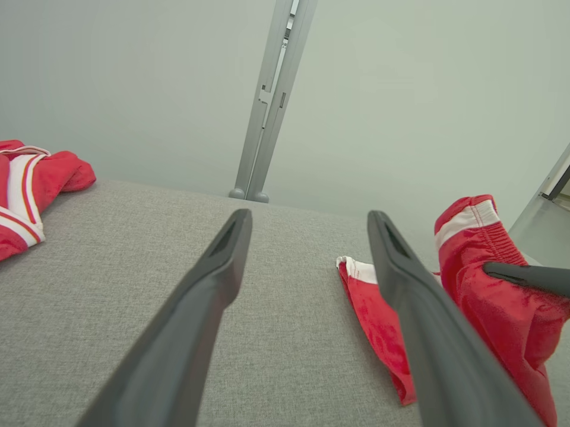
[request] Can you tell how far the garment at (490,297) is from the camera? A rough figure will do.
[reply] Approximately 0.22 m.
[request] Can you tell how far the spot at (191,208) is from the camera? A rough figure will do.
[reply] Approximately 0.38 m.
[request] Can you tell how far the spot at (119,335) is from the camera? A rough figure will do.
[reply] Approximately 0.21 m.
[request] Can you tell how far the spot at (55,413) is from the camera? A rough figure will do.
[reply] Approximately 0.16 m.
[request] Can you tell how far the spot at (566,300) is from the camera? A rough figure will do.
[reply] Approximately 0.18 m.
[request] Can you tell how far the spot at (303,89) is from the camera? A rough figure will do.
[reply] Approximately 0.66 m.
